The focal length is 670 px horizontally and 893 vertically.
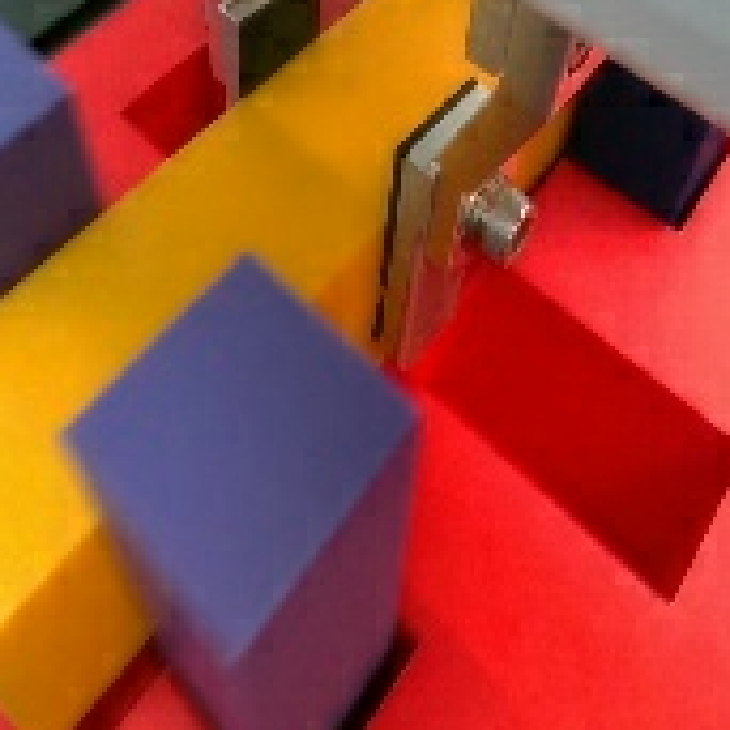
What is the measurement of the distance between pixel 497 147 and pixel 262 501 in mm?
61

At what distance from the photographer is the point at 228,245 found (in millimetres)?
112

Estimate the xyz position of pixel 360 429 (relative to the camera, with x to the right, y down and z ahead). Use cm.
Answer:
(-0.1, 0.5, 7.5)

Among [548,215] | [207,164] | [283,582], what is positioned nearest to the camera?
[283,582]

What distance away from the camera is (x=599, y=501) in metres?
0.178

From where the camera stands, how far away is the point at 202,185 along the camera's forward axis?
0.387 feet

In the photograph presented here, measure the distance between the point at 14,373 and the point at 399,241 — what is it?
6.5 cm

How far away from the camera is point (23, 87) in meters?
0.103

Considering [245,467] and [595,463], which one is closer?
[245,467]

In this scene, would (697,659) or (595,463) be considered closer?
(697,659)

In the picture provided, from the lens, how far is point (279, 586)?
66mm

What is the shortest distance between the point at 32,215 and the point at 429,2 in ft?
0.303

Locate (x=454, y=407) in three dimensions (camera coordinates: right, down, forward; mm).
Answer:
(25, 9, 197)

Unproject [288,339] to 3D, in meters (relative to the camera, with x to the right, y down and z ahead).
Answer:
(-0.009, -0.002, 0.080)

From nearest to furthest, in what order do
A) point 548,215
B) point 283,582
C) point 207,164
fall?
point 283,582
point 207,164
point 548,215

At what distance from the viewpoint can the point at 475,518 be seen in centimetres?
13.2

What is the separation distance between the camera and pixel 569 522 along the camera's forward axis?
5.23 inches

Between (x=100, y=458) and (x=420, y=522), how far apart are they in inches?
2.89

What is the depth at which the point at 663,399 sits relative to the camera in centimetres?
15.1

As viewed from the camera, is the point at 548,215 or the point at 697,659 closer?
the point at 697,659

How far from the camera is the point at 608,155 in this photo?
17.2cm

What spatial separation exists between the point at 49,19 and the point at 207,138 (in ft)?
0.711

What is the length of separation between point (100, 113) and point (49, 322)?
0.102 m
